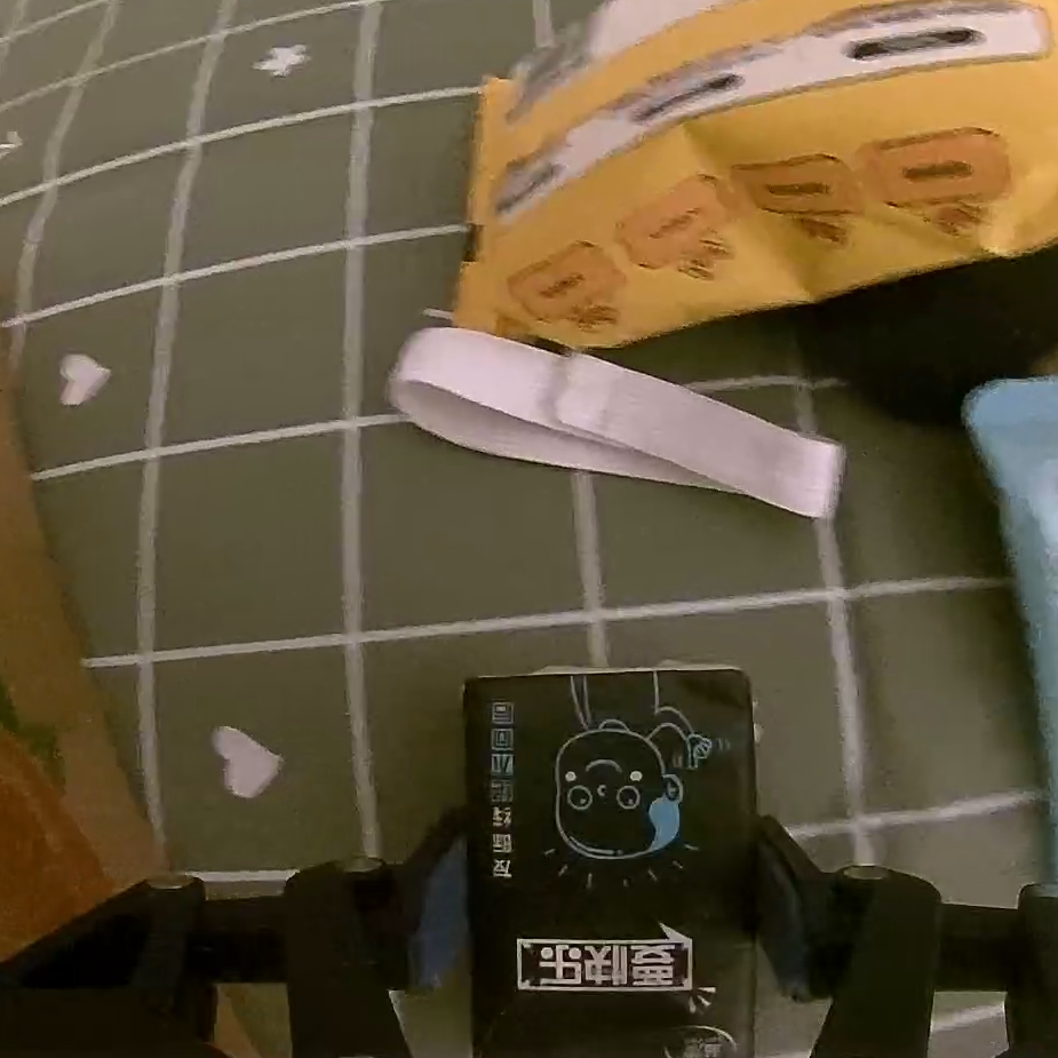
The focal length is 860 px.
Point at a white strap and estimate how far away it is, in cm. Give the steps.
Location: (612, 423)
Edges: (393, 374), (842, 469)
Size in pixels = √((842 - 393)² + (469 - 374)²) = 459 px
Physical size ≈ 8.4 cm
Distance from the camera = focal length × physical size / size in pixels = 860 × 8.4 / 459 = 15.7 cm
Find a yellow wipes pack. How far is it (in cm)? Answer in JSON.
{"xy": [806, 142], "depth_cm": 10.4}
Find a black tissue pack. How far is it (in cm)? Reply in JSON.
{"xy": [612, 851], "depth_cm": 12.3}
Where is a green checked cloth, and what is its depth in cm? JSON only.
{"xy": [259, 383], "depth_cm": 16.5}
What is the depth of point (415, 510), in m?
0.16
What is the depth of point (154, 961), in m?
0.07
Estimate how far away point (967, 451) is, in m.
0.17
